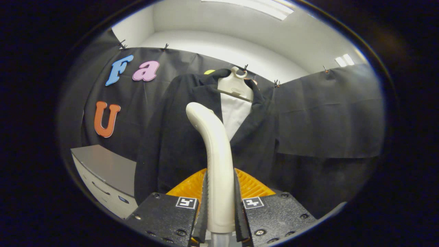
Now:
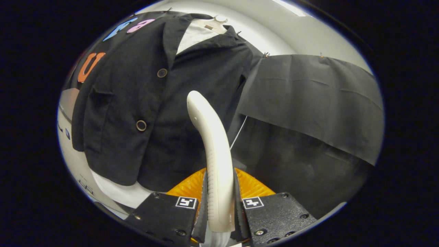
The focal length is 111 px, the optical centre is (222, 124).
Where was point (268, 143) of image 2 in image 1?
[300, 171]
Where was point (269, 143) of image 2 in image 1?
[300, 170]
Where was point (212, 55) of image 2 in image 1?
[255, 129]
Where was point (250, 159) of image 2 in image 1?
[287, 187]
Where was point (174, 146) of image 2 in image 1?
hidden
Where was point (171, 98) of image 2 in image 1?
hidden
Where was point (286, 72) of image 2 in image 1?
[301, 101]
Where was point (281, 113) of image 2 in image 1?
[306, 144]
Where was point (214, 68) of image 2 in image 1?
[259, 141]
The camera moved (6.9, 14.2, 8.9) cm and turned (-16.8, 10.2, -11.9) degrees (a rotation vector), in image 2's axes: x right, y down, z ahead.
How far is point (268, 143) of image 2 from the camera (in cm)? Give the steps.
In image 1: (300, 171)
Lens distortion: too large to triangulate
Depth ≈ 67.4 cm
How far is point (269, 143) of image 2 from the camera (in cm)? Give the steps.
In image 1: (300, 170)
Lens distortion: too large to triangulate
Depth ≈ 67.0 cm
